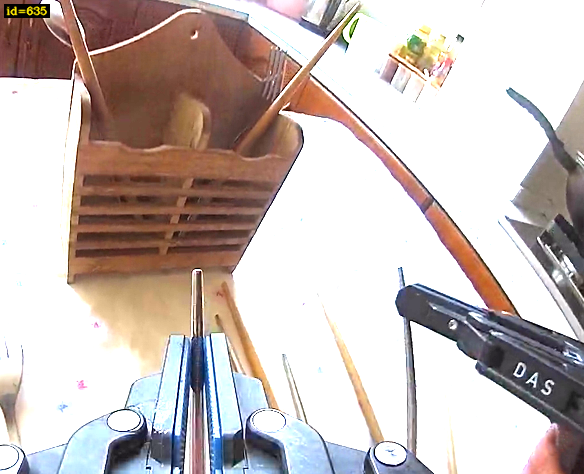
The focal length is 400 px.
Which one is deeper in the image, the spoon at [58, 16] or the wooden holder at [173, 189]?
The wooden holder.

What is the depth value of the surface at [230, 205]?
27.2 cm.

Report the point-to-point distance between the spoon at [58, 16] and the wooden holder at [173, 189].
12.6 cm.

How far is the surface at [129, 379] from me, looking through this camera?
21.9 cm.

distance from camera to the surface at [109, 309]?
24.7 cm.

